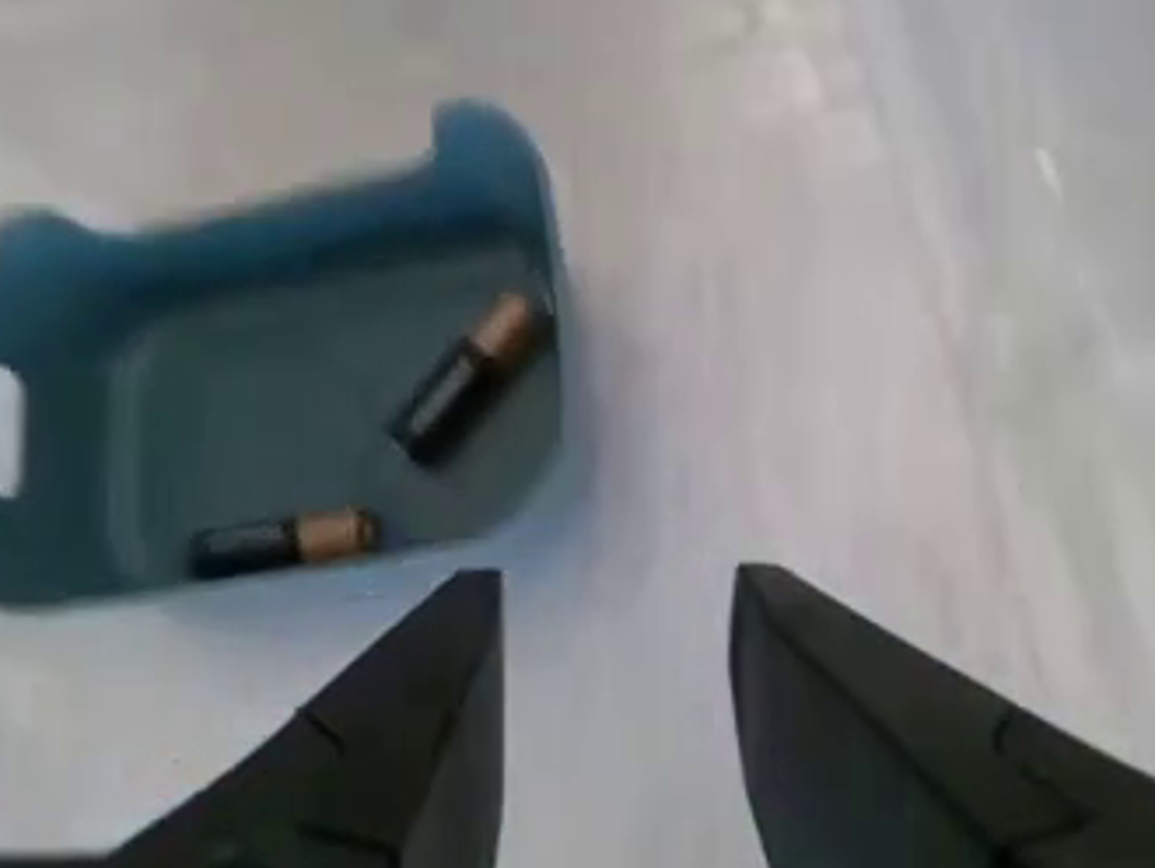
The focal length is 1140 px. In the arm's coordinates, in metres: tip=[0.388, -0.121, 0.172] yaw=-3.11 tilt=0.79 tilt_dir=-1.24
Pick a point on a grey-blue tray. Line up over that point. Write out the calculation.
Grey-blue tray: pixel (253, 411)
Going straight down, the gripper lands at: (764, 784)
Offset right in the image ≈ -0.129 m
Offset up in the image ≈ 0.102 m
Image right, in the arm's axes = (cos(yaw), sin(yaw)) = (cos(-3.11), sin(-3.11)) = (-1.000, -0.032)
Image up, in the arm's axes = (-sin(yaw), cos(yaw)) = (0.032, -1.000)
Move = offset right × image right + offset up × image up = -0.129 × (-1.000, -0.032) + 0.102 × (0.032, -1.000) = (0.132, -0.098) m
Target = tip + move = (0.388, -0.121) + (0.132, -0.098) = (0.520, -0.219) m
Length of the move = √(0.132² + (-0.098)²) = 0.164 m
Already lined up (within 0.02 m)? 0.164 ≥ 0.02, so no
